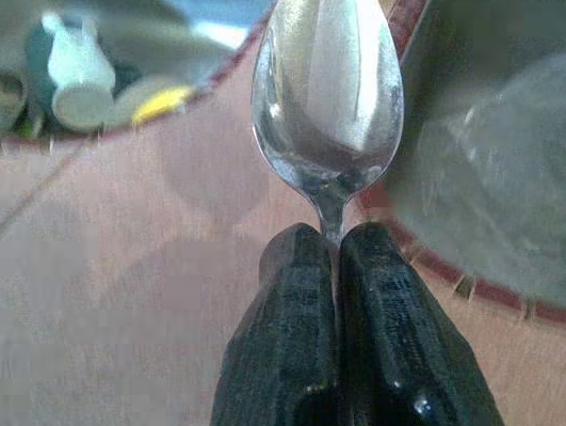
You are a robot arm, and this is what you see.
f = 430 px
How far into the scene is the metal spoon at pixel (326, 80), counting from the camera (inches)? 4.5 inches
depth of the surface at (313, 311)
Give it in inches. 2.5 inches
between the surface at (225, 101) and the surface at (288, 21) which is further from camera The surface at (225, 101)
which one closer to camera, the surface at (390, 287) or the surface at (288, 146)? The surface at (390, 287)
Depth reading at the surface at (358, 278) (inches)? 2.9 inches
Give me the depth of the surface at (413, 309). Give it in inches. 2.5 inches
